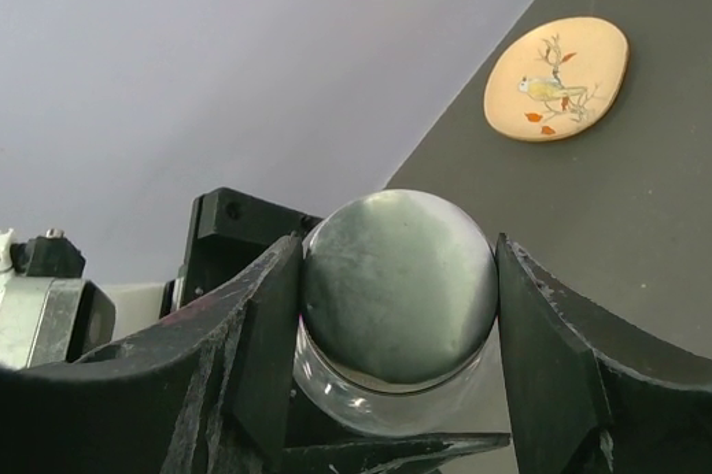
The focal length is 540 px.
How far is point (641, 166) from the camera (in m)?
0.60
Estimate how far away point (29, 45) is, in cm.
55.3
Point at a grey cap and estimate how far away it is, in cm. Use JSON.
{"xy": [399, 291], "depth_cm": 13.6}
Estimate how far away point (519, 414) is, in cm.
11.7
